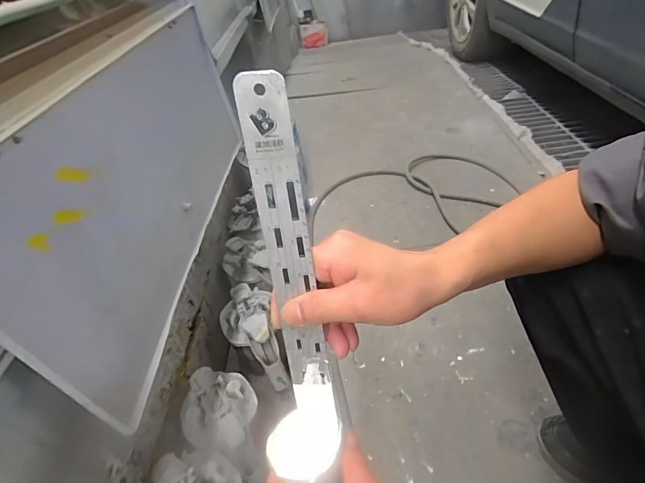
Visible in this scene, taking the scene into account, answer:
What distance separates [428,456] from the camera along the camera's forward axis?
62.9 centimetres

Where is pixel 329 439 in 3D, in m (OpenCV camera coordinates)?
(0.007, 0.170, 0.330)

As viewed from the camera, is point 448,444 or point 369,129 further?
point 369,129

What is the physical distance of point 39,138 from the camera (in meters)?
0.350

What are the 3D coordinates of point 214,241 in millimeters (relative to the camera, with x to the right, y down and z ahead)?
(-231, -1, 875)

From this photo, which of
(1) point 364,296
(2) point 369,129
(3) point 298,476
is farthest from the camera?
(2) point 369,129

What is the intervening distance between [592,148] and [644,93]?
0.384 m

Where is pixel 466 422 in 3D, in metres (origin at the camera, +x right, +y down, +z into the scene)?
(0.259, 0.323, 0.660)

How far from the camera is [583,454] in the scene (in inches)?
21.04

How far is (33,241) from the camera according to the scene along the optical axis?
0.330 m

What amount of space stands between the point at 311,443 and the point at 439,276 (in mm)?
182

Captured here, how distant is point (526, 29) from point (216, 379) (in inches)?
64.40

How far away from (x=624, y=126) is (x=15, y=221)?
1.791 meters

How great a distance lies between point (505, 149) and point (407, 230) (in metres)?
0.572

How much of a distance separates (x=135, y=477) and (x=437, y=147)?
1347 mm

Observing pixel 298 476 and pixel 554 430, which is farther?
pixel 554 430

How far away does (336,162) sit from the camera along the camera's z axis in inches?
55.06

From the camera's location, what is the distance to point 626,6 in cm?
92.2

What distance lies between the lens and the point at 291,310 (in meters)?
0.286

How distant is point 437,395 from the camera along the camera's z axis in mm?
705

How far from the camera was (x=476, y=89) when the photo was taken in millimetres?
1807

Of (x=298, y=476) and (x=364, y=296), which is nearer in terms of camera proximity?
(x=364, y=296)

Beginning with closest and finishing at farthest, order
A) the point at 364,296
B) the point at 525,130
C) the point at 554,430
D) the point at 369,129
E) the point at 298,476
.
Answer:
the point at 364,296 < the point at 298,476 < the point at 554,430 < the point at 525,130 < the point at 369,129
